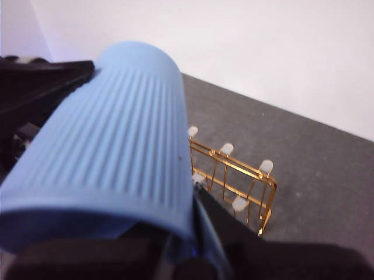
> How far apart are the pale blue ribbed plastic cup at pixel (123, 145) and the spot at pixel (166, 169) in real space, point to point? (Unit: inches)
Around 0.7 in.
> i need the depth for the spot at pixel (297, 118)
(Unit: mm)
Around 766 mm.
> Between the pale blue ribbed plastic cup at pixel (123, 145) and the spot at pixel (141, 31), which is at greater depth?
The spot at pixel (141, 31).
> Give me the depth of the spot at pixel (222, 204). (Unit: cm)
Around 57.2 cm.
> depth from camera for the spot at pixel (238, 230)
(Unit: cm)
Around 8.7 cm.
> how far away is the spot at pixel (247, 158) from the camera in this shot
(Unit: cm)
Around 66.2 cm.
